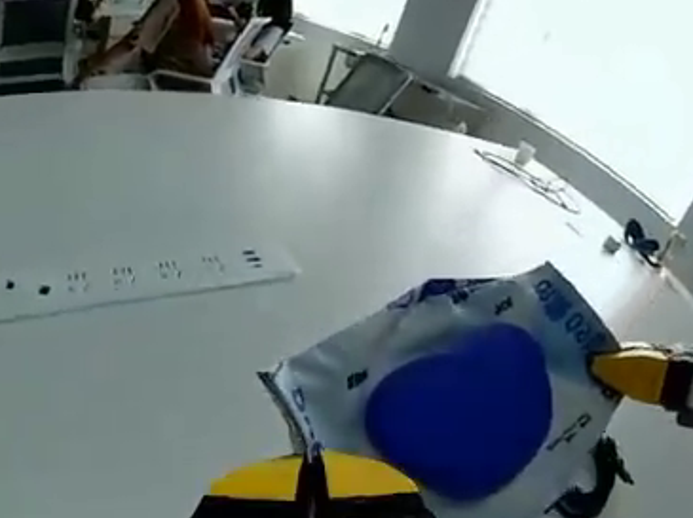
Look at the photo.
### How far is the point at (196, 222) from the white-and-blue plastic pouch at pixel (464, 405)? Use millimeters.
331 millimeters

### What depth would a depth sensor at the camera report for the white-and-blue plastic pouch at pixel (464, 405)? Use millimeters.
166 millimeters

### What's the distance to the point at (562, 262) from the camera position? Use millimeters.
722 millimeters

